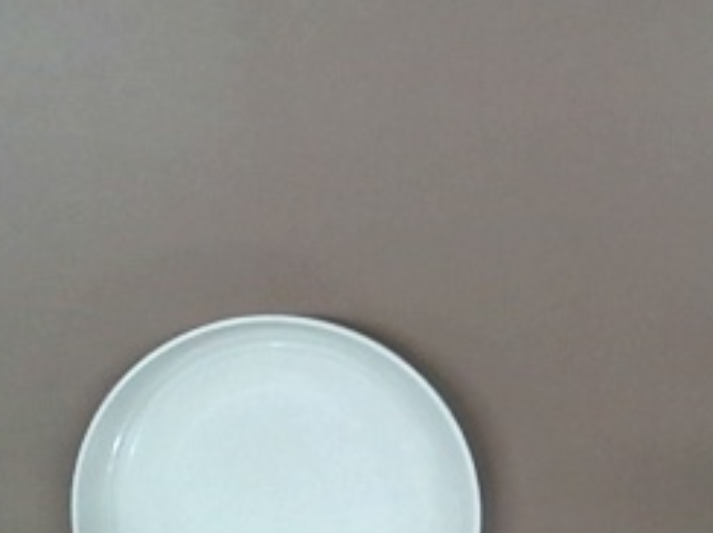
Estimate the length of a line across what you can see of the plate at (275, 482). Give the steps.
Physical size ≈ 19.7 cm
Opposite edges: (74, 511), (478, 511)
Size in the image = 478 − 74 = 404 px
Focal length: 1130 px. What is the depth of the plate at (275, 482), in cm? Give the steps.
Distance from the camera = focal length × physical size ÷ size in the image = 1130 × 19.7 ÷ 404 = 55.1 cm
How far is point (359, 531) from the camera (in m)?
0.562
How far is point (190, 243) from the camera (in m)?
0.548
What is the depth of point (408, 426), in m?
0.550
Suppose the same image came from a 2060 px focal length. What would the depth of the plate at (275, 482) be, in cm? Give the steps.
Distance from the camera = focal length × physical size ÷ size in the image = 2060 × 19.7 ÷ 404 = 100.5 cm
